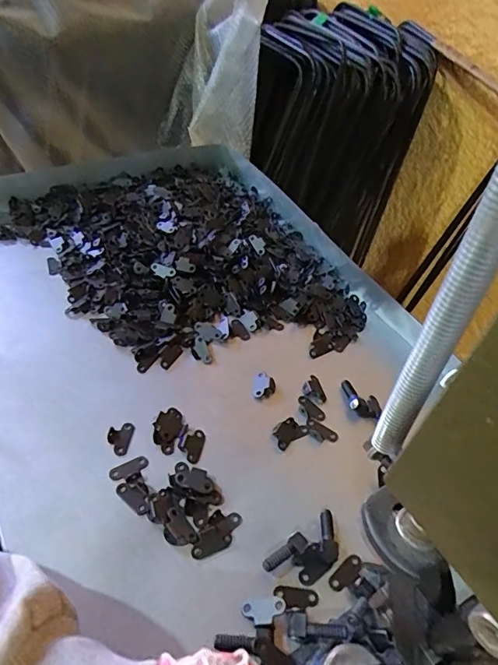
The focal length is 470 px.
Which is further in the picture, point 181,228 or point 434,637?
point 181,228

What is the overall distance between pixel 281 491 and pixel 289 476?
0.051 ft

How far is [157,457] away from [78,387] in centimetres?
10.1

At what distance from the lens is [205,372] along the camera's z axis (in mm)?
432

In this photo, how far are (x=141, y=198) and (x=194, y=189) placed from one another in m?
0.07

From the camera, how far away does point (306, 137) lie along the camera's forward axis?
3.451ft

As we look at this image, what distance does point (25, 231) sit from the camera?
0.55 m

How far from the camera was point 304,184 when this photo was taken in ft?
3.72

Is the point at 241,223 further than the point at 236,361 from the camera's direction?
Yes

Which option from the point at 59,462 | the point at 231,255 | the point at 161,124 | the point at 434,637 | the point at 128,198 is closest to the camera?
the point at 434,637

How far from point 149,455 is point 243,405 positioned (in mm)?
91

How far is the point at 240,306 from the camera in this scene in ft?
1.60

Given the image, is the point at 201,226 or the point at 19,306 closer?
the point at 19,306

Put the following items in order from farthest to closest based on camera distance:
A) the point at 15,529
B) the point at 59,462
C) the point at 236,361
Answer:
1. the point at 236,361
2. the point at 59,462
3. the point at 15,529

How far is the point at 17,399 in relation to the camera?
396 millimetres

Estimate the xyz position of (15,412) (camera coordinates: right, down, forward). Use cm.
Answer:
(-19.1, 6.5, 38.7)

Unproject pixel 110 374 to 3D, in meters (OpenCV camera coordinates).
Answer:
(-0.125, 0.038, 0.427)

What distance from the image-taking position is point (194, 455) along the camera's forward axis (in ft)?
1.22

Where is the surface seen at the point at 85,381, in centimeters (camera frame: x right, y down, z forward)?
(-14.4, 4.3, 41.7)

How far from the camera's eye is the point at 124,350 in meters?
0.44

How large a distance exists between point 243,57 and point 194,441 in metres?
0.92

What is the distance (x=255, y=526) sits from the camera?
13.26 inches

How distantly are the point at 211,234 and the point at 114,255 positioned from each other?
110 millimetres
